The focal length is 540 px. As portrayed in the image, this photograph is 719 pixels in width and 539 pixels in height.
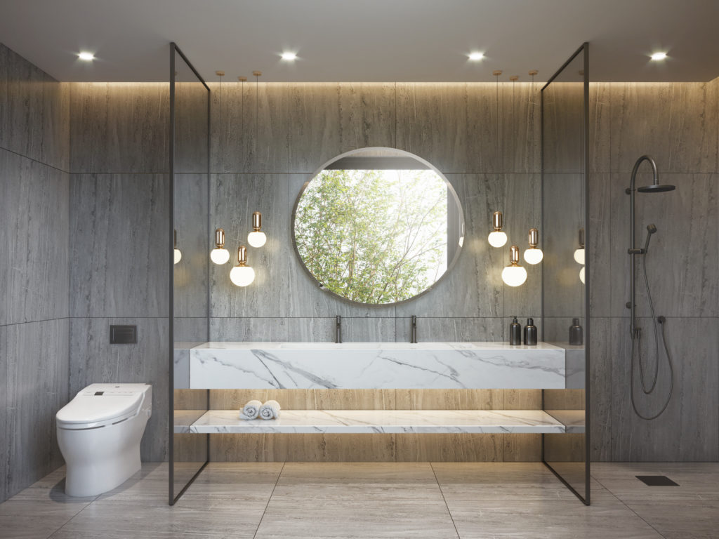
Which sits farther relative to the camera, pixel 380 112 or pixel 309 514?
pixel 380 112

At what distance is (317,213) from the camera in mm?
3582

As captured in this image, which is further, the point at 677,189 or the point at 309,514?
the point at 677,189

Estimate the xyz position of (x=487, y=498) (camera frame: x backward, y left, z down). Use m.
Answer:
(-3.01, -0.72, 1.28)

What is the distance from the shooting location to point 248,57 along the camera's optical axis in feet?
10.3

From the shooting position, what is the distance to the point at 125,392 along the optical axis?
339 cm

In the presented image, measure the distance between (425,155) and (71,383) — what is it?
2855 millimetres

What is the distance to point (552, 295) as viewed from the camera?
3354 mm

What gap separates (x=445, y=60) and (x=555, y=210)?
3.72 feet

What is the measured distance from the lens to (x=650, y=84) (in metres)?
3.68

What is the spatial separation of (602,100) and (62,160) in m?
3.67

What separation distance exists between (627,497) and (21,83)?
4211 mm

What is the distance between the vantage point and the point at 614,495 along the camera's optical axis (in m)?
3.06

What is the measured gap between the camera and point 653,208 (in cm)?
366

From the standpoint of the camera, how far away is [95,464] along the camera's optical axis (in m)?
3.05

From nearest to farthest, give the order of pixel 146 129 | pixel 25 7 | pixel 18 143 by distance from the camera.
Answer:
pixel 25 7 < pixel 18 143 < pixel 146 129

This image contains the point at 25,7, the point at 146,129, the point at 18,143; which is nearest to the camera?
the point at 25,7

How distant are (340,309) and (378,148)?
1105 millimetres

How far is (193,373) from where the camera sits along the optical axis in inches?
124

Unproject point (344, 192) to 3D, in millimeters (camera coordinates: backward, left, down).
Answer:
(-3584, 100, -511)

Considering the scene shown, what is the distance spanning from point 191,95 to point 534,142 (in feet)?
7.30

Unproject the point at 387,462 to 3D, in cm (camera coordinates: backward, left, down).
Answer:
(-359, -18, 128)

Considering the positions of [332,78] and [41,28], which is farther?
[332,78]
